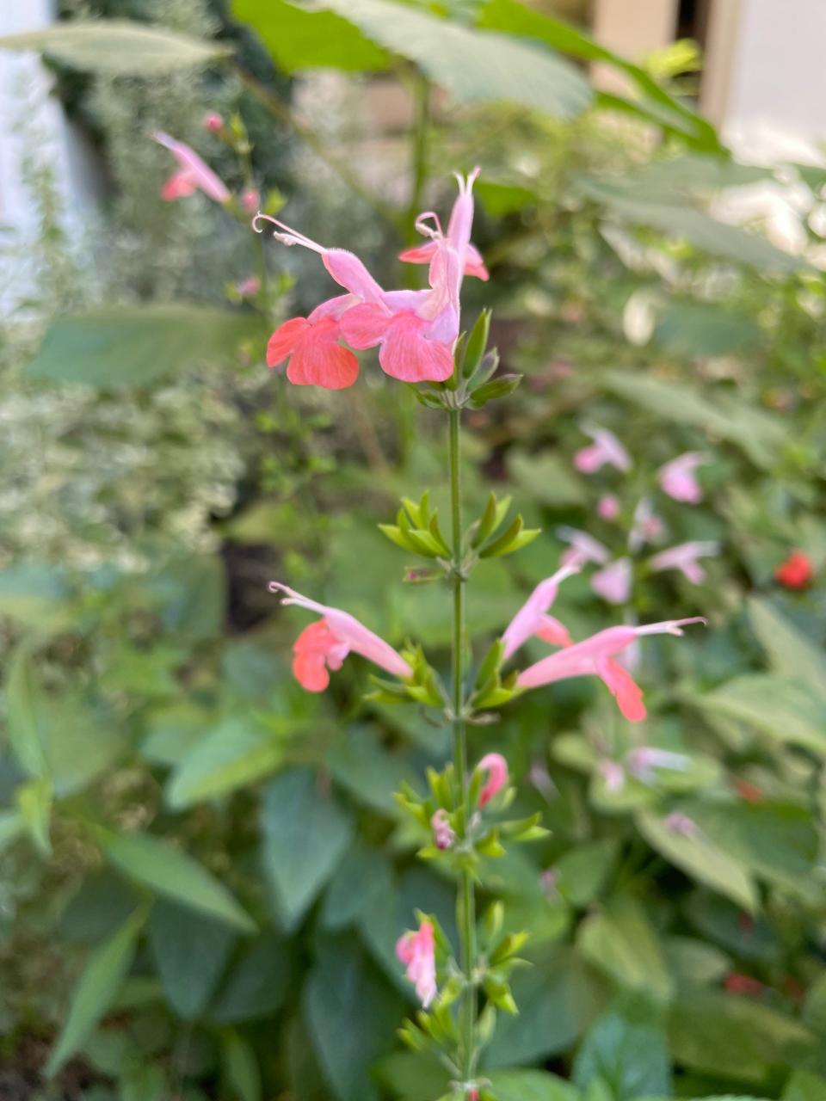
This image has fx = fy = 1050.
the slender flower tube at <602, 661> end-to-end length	1.2 in
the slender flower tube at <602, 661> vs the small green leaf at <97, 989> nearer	the slender flower tube
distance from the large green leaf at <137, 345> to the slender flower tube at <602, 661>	7.7 in
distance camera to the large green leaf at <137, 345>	12.0 in
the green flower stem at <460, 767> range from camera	6.2 in
